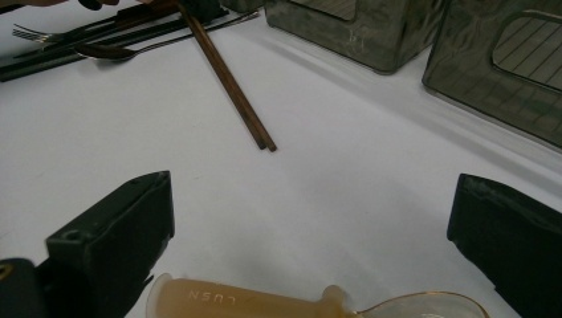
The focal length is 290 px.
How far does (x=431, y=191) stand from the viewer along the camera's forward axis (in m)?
0.148

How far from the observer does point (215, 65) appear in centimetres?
25.2

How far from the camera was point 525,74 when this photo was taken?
149mm

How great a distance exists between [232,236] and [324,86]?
0.129 meters

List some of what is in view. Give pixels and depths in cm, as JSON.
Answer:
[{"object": "tan plastic spoon", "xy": [265, 298], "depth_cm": 12.0}, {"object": "metal fork", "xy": [40, 33], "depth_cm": 34.1}]

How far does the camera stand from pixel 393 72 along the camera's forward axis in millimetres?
214

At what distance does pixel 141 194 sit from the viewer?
2.82 inches

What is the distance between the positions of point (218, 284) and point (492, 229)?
107 mm

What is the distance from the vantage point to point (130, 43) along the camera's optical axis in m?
0.304

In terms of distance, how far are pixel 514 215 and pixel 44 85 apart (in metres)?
0.358

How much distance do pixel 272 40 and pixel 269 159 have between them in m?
0.145

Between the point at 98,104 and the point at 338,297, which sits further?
the point at 98,104

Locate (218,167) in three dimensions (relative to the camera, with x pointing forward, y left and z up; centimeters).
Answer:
(17.8, 3.9, -0.5)

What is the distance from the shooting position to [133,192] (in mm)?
72

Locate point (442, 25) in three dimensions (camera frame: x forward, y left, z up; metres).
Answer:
(0.172, -0.097, 0.080)

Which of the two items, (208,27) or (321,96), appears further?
(208,27)

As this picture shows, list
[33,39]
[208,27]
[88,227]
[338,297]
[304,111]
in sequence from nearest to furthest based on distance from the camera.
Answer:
1. [88,227]
2. [338,297]
3. [304,111]
4. [208,27]
5. [33,39]

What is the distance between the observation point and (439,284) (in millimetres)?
120
